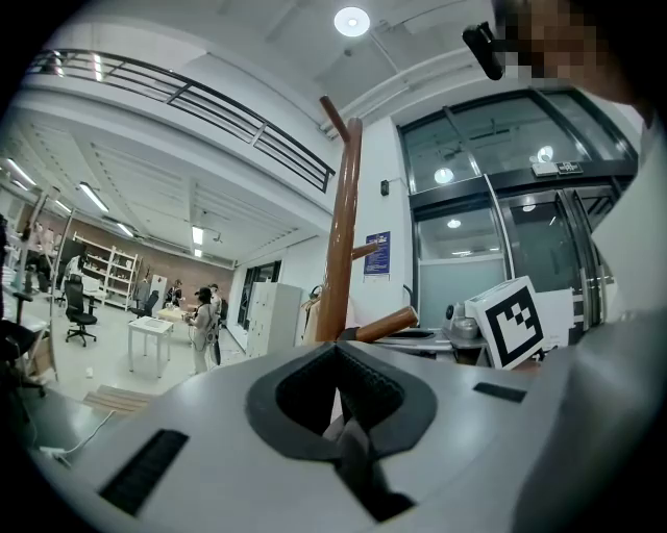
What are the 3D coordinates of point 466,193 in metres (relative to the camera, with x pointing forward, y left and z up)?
(1.303, -1.420, 0.784)

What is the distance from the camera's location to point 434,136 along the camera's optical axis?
5.976ft

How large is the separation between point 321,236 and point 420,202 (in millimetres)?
1494

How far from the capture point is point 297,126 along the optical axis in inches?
87.09

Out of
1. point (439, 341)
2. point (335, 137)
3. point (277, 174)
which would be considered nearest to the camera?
point (439, 341)

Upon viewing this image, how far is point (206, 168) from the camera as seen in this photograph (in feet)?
3.658

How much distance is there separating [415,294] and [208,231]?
3278mm

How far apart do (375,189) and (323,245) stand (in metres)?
1.083

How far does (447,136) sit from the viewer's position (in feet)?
5.419

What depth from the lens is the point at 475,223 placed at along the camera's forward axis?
1.307 metres

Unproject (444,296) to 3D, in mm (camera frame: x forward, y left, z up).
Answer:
(1397, -1126, -309)

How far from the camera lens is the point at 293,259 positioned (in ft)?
9.461

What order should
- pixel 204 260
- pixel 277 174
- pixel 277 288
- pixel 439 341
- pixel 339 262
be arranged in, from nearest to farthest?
pixel 439 341, pixel 339 262, pixel 277 174, pixel 277 288, pixel 204 260

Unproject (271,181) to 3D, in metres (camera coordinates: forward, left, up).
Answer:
(1.613, 0.716, 0.972)

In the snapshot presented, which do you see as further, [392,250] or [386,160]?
[386,160]

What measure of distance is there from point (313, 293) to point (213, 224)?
9.096 feet

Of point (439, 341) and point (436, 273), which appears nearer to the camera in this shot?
point (439, 341)

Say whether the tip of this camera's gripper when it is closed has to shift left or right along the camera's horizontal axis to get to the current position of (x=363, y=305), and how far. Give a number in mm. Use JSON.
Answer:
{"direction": "right", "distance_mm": 207}

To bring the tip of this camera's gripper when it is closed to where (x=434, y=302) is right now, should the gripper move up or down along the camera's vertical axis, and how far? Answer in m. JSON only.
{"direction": "down", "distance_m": 0.327}

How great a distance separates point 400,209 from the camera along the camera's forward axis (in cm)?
157.4

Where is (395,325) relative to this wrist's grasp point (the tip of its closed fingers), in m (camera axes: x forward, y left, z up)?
(0.017, -0.046, 0.001)

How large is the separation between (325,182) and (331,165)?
1.819ft

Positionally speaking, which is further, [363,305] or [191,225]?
[191,225]

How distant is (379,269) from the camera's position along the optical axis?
1.572m

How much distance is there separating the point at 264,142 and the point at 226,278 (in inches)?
184.02

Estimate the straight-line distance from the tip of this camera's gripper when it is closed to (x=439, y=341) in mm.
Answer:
94

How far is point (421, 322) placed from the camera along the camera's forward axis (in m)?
1.486
